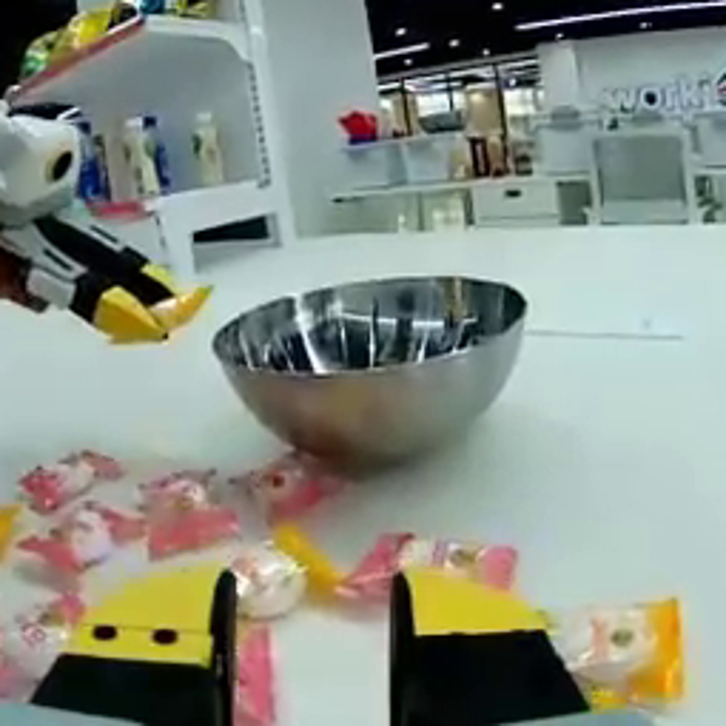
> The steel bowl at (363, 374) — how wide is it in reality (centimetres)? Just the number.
15.8
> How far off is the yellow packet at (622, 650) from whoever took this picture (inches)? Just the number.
6.5
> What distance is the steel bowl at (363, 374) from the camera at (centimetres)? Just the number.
28.8
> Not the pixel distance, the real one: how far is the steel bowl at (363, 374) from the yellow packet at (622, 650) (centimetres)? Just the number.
17.4
